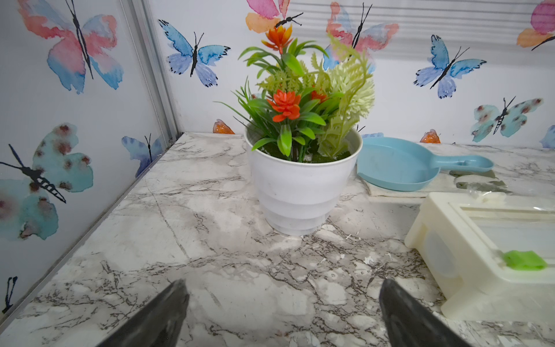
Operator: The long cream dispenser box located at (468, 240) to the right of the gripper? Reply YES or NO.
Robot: YES.
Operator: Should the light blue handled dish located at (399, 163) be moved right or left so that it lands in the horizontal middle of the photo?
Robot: left
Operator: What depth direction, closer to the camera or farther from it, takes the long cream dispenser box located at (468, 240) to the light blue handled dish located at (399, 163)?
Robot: farther
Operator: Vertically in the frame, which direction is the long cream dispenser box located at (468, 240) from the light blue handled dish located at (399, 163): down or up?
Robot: down
